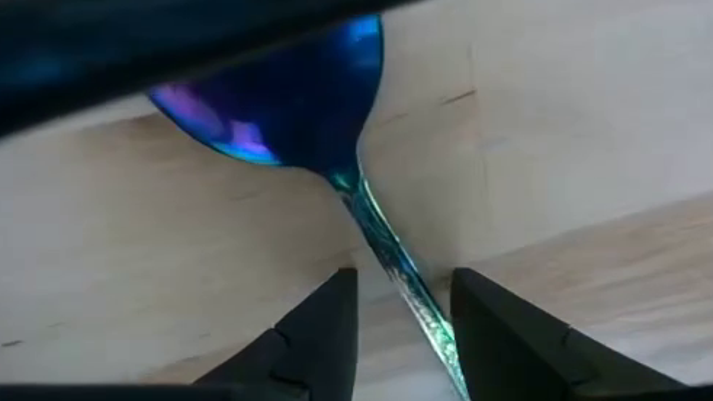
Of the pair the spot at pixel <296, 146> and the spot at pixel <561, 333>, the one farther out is the spot at pixel <296, 146>.
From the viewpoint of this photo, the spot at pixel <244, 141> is 9 cm away.
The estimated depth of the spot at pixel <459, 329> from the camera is 10 cm.
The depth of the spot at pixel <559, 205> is 11 cm.
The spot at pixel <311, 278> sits 11 cm from the camera.
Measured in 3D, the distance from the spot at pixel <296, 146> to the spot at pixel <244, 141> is 1 cm.
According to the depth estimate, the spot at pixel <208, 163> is 10 cm from the camera.
